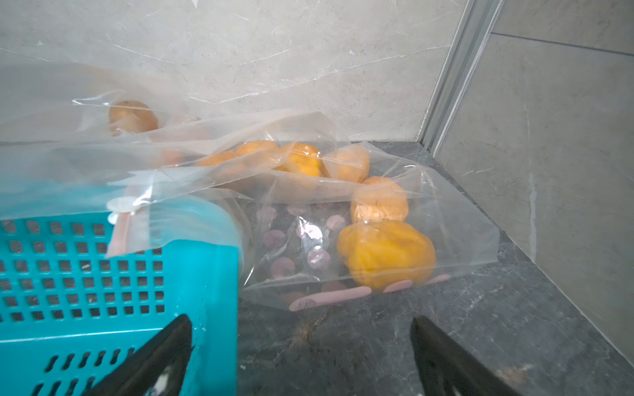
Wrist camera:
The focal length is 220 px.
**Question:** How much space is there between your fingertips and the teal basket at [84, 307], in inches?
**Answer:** 6.8 in.

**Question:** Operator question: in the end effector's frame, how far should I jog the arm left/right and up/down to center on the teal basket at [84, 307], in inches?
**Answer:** Left: 6.3 in; down: 1.9 in.

